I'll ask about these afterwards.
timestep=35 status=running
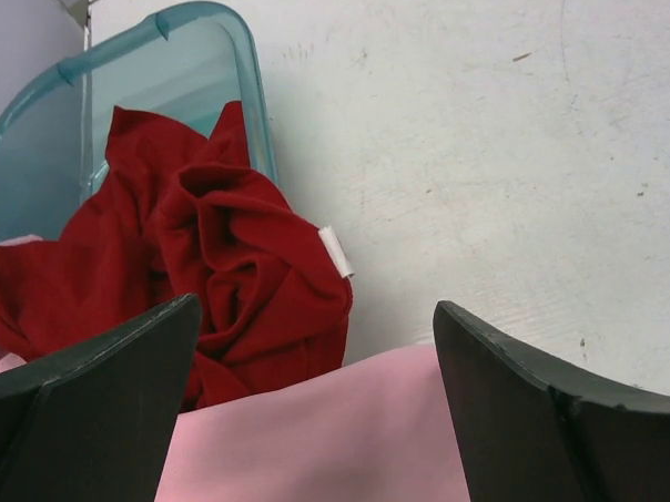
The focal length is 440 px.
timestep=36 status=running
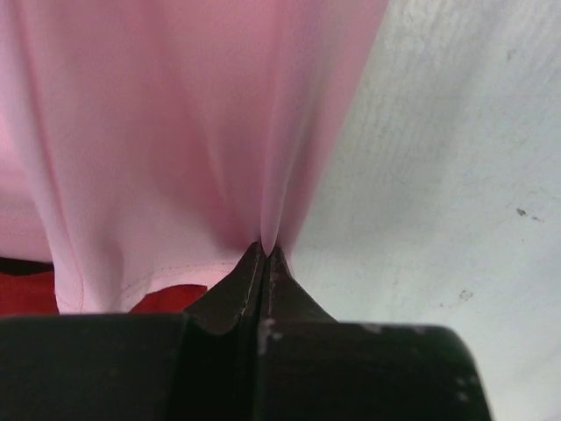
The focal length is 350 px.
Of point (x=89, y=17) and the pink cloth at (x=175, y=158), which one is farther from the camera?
The pink cloth at (x=175, y=158)

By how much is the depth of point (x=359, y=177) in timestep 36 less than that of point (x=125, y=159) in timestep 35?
25.2 centimetres

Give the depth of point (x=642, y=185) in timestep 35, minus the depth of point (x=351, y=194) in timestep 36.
12.8 centimetres

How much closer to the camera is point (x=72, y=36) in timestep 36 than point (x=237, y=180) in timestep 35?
13.4 centimetres

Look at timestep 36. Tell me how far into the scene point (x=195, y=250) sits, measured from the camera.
Approximately 15.7 centimetres

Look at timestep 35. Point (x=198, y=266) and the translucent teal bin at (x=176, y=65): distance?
Approximately 23.6 centimetres

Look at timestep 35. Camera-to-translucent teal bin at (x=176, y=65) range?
Approximately 38.0 centimetres

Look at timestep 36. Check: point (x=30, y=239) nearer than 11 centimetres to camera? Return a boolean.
False

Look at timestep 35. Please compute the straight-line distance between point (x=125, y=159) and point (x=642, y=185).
Approximately 38.4 centimetres

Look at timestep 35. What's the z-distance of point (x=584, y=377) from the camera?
Approximately 8.3 centimetres

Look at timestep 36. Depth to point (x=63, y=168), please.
Approximately 12.6 centimetres

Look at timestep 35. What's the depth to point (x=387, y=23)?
Approximately 36.4 centimetres

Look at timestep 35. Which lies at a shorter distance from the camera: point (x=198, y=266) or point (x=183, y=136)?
Point (x=198, y=266)

